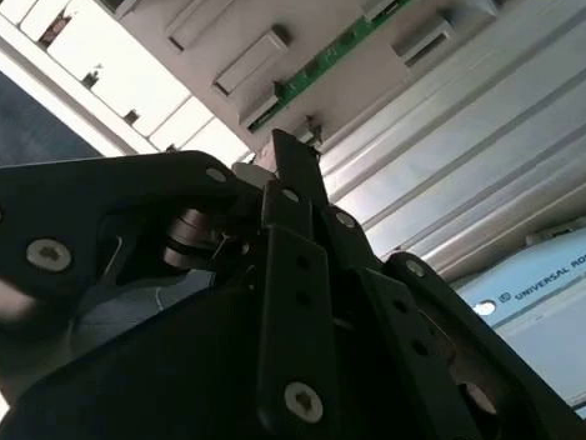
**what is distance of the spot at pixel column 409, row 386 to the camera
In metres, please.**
It's roughly 0.080 metres from the lens.

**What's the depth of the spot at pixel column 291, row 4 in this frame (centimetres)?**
About 31.5 centimetres from the camera.

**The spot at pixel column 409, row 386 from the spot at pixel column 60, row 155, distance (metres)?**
I get 1.376 metres.

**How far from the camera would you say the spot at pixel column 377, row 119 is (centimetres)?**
The camera is 37.1 centimetres from the spot at pixel column 377, row 119.

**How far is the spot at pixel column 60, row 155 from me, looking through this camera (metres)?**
1.280 metres, roughly.

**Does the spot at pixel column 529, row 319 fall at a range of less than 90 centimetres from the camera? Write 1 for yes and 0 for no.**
1

